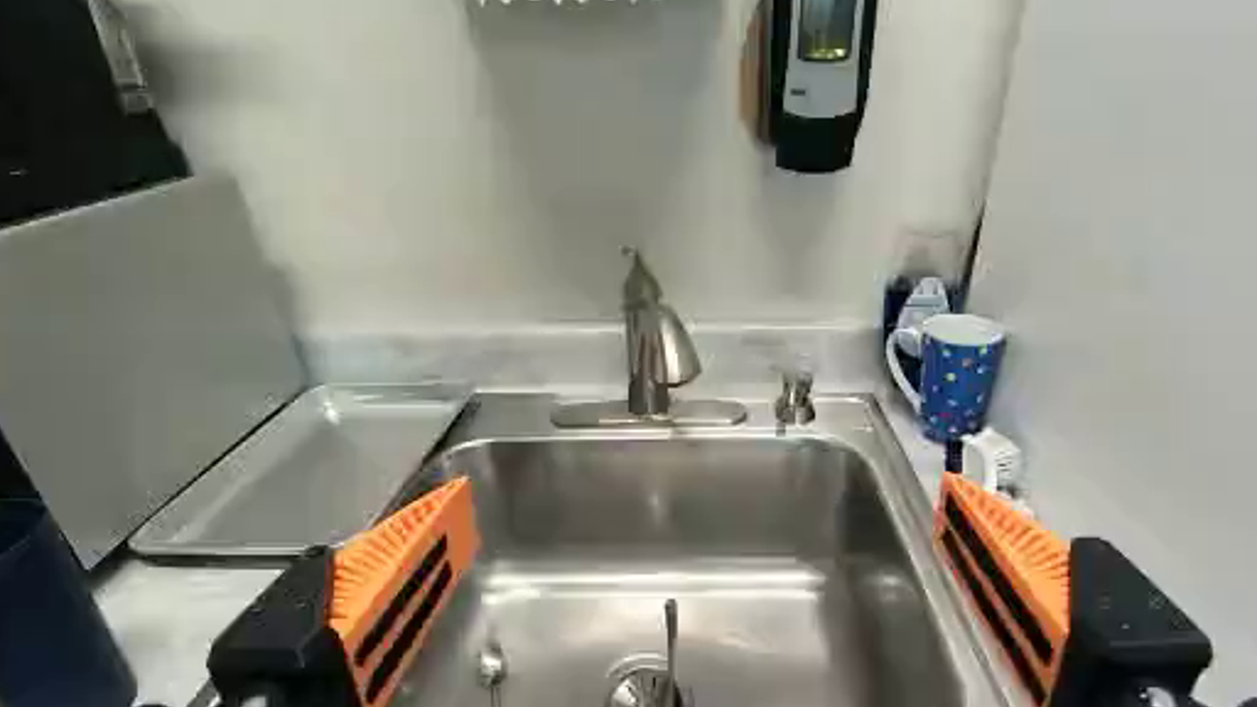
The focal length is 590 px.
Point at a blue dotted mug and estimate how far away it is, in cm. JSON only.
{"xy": [963, 344], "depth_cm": 65.4}
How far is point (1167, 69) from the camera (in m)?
0.426
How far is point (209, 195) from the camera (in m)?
0.644
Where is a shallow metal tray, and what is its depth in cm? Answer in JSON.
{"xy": [325, 467], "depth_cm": 69.0}
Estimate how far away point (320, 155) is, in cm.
74.2
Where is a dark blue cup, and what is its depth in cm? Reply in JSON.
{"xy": [30, 634], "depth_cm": 36.4}
